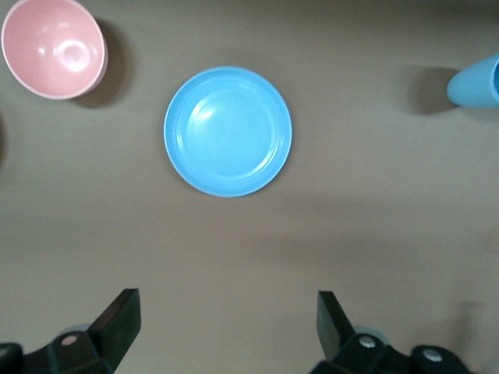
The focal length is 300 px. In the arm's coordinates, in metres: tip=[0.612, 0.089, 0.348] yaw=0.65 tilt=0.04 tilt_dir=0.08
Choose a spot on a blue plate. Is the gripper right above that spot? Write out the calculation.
Blue plate: pixel (228, 120)
Where the gripper would land: (235, 197)
Error right in the picture ~ -0.009 m
Error up in the picture ~ 0.122 m
Picture right, in the arm's axes = (cos(yaw), sin(yaw)) = (cos(0.65), sin(0.65)) = (0.796, 0.605)
Picture up, in the arm's axes = (-sin(yaw), cos(yaw)) = (-0.605, 0.796)
Move = error right * picture right + error up * picture up = -0.009 * (0.796, 0.605) + 0.122 * (-0.605, 0.796) = (-0.081, 0.092) m
Target = tip + move = (0.612, 0.089) + (-0.081, 0.092) = (0.531, 0.181) m
Distance to move = sqrt((-0.081)**2 + 0.092**2) = 0.123 m
Lined up (within 0.02 m)? 0.123 >= 0.02, so no
